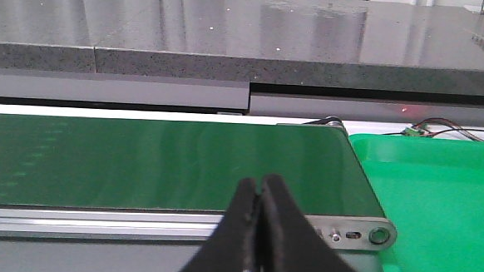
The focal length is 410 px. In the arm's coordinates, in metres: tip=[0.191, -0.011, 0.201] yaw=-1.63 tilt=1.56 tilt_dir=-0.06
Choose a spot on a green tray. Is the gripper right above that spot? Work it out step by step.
Green tray: pixel (451, 194)
Spot straight below the gripper: below the image
Error right in the image ≈ 0.228 m
Error up in the image ≈ 0.305 m
Image right, in the arm's axes = (cos(yaw), sin(yaw)) = (cos(-1.63), sin(-1.63)) = (-0.059, -0.998)
Image up, in the arm's axes = (-sin(yaw), cos(yaw)) = (0.998, -0.059)
Move = error right × image right + error up × image up = 0.228 × (-0.059, -0.998) + 0.305 × (0.998, -0.059) = (0.291, -0.246) m
Goal = tip + move = (0.191, -0.011) + (0.291, -0.246) = (0.482, -0.257) m
Length of the move = √(0.291² + (-0.246)²) = 0.381 m
Lined up (within 0.02 m)? 0.381 ≥ 0.02, so no
